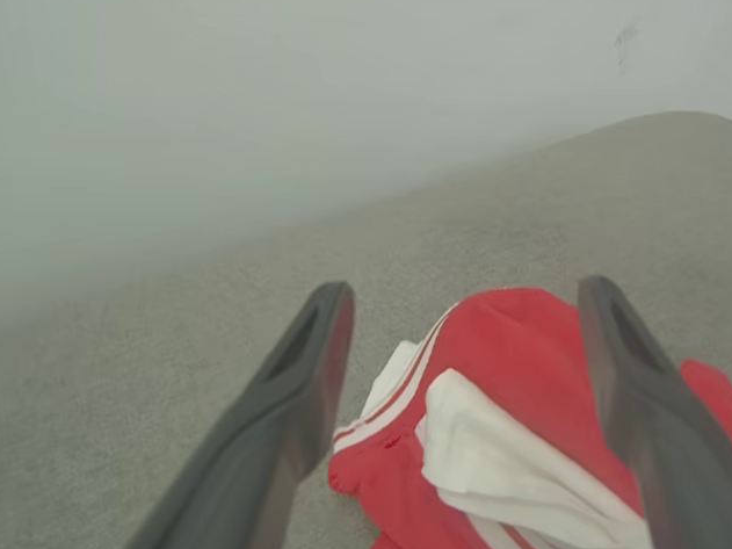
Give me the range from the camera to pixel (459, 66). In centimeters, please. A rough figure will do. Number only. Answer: 61
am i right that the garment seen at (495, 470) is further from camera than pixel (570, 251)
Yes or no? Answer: no
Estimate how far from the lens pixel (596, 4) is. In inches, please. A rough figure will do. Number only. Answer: 25
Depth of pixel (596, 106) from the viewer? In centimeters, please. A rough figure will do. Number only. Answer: 73
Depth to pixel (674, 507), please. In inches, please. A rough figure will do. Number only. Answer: 2
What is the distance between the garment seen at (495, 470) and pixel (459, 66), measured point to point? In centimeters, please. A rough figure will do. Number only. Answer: 51
